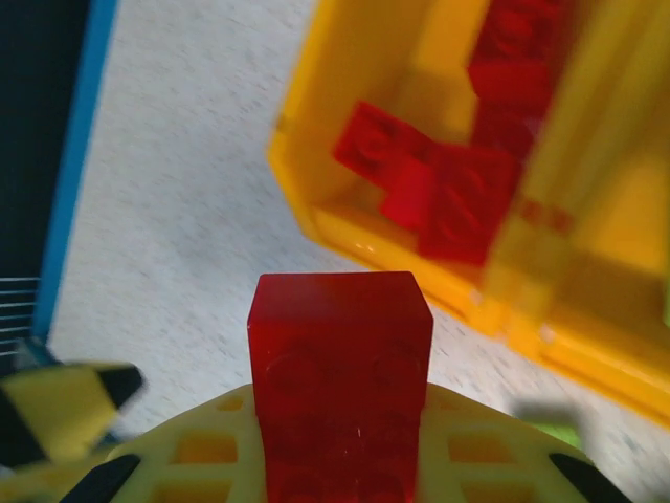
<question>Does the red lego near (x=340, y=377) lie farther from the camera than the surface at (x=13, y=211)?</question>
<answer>no</answer>
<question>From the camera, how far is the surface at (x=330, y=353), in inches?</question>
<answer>2.8 in</answer>
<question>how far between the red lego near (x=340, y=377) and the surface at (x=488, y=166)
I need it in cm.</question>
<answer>12.7 cm</answer>
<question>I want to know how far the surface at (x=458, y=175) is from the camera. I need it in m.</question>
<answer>0.171 m</answer>
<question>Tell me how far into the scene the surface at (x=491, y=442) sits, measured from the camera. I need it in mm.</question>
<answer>66 mm</answer>
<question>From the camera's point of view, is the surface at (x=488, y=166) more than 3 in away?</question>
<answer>yes</answer>
